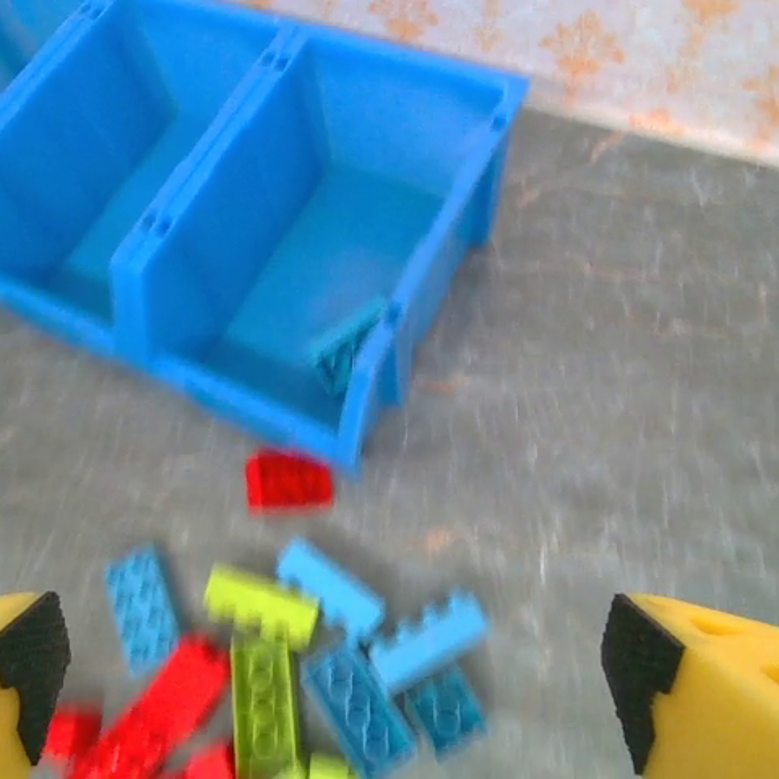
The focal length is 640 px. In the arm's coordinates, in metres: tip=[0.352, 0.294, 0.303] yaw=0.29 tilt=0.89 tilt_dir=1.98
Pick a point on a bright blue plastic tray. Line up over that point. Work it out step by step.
Bright blue plastic tray: pixel (206, 190)
Spot straight below the gripper: (405, 659)
Error right in the image ≈ -0.099 m
Error up in the image ≈ 0.249 m
Image right, in the arm's axes = (cos(yaw), sin(yaw)) = (cos(0.29), sin(0.29)) = (0.958, 0.286)
Image up, in the arm's axes = (-sin(yaw), cos(yaw)) = (-0.286, 0.958)
Move = error right × image right + error up × image up = -0.099 × (0.958, 0.286) + 0.249 × (-0.286, 0.958) = (-0.166, 0.210) m
Goal = tip + move = (0.352, 0.294) + (-0.166, 0.210) = (0.186, 0.504) m
Distance to move = √((-0.166)² + 0.210²) = 0.268 m
Lined up already (within 0.02 m)? 0.268 ≥ 0.02, so no
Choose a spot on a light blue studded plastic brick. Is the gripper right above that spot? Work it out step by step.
Light blue studded plastic brick: pixel (135, 580)
Spot straight below the gripper: (405, 659)
Error right in the image ≈ -0.156 m
Error up in the image ≈ 0.043 m
Image right, in the arm's axes = (cos(yaw), sin(yaw)) = (cos(0.29), sin(0.29)) = (0.958, 0.286)
Image up, in the arm's axes = (-sin(yaw), cos(yaw)) = (-0.286, 0.958)
Move = error right × image right + error up × image up = -0.156 × (0.958, 0.286) + 0.043 × (-0.286, 0.958) = (-0.162, -0.003) m
Goal = tip + move = (0.352, 0.294) + (-0.162, -0.003) = (0.190, 0.291) m
Distance to move = √((-0.162)² + (-0.003)²) = 0.162 m
Lined up (within 0.02 m)? 0.162 ≥ 0.02, so no
